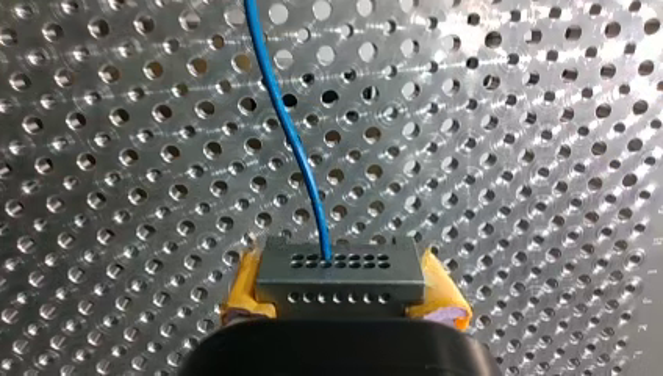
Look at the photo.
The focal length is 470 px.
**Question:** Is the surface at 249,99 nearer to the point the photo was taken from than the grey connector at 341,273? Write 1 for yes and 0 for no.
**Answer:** 0

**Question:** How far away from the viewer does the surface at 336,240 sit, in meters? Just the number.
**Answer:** 0.258

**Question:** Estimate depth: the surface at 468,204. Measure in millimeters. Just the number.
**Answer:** 255

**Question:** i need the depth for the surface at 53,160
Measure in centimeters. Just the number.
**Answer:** 22.8

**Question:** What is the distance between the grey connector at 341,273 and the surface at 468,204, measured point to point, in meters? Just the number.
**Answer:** 0.157

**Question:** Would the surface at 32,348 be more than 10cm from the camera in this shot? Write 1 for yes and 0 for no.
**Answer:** 1

